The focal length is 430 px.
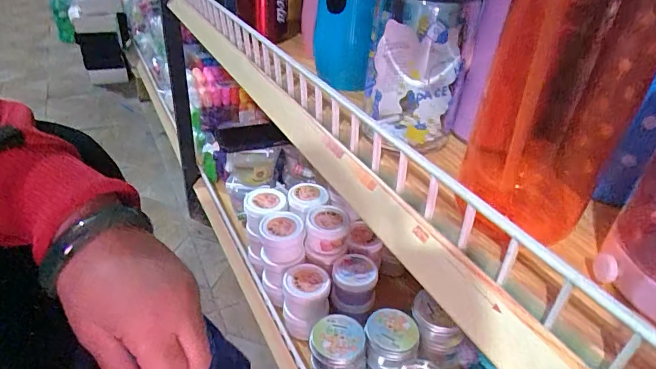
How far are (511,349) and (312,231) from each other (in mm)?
446

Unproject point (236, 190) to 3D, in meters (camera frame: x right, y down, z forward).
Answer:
(-0.179, 0.012, 0.834)

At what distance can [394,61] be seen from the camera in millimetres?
346

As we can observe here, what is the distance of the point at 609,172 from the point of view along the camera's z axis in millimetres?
276

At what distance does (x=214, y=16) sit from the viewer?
60.9 cm

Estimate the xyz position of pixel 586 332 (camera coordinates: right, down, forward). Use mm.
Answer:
(121, 69, 200)

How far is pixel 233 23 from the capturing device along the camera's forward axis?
0.552 metres

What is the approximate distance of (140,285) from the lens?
0.260 metres

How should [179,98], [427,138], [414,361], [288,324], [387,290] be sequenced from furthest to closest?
[179,98] > [387,290] > [288,324] > [414,361] > [427,138]

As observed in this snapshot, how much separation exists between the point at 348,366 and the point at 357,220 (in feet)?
0.810

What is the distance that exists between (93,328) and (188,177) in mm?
794

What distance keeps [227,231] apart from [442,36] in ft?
2.116

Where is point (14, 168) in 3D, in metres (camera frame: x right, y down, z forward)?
(-0.199, -0.010, 0.273)

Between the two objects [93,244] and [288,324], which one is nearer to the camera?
[93,244]

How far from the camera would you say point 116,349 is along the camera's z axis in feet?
0.847

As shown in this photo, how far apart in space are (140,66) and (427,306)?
1.438 metres

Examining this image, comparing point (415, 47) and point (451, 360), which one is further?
point (451, 360)

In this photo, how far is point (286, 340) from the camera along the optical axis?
633mm

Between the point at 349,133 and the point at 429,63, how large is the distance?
87 millimetres

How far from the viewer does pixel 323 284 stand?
0.612 m

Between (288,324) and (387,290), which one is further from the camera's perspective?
(387,290)

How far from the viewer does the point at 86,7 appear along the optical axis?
1739 millimetres

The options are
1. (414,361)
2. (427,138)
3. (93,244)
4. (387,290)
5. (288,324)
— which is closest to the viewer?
(93,244)
